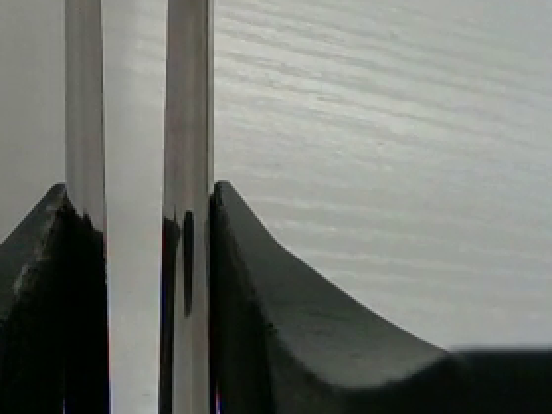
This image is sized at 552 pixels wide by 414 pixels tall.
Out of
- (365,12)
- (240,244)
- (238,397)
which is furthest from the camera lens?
(365,12)

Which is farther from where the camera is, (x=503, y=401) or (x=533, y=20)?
(x=533, y=20)

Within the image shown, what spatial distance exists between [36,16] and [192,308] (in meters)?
0.083

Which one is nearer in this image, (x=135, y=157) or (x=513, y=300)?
(x=135, y=157)

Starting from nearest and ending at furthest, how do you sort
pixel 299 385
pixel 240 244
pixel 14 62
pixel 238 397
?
1. pixel 299 385
2. pixel 238 397
3. pixel 240 244
4. pixel 14 62

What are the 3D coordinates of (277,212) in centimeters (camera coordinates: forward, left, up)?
(20.8, 0.0, -0.1)

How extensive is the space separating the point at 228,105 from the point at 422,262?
0.068m

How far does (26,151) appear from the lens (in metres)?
0.187

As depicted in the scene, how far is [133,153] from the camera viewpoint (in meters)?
0.195

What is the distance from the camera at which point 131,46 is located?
193 mm

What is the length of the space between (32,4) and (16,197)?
0.049 m

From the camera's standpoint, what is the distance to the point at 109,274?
0.644 feet

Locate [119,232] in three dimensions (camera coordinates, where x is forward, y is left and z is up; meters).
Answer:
(0.196, 0.040, -0.007)

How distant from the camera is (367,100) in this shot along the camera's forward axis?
213mm

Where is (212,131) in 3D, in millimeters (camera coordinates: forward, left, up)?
(197, 16, 19)

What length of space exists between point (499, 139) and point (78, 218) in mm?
137

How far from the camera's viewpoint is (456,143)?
0.222m

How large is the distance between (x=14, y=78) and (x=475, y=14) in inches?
4.99

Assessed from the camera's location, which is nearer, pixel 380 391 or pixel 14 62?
pixel 380 391

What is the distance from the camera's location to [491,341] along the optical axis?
228mm

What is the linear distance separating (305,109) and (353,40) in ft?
0.076

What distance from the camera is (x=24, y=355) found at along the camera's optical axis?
77 millimetres

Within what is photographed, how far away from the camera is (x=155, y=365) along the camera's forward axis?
0.202 m
